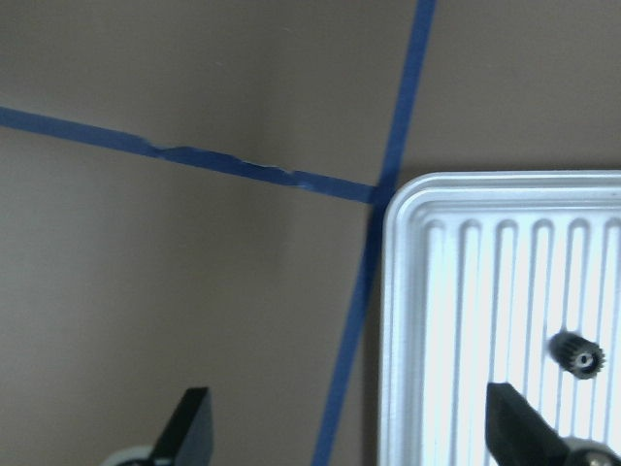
To move the ribbed metal tray located at <503, 259> off the picture by the shortest route, should it be slid left or right?
A) right
B) left
A
If the image is split into two equal columns numbered 0 and 1 from the left, which holds the ribbed metal tray located at <503, 259>, column 0 or column 1?
A) column 0
B) column 1
B
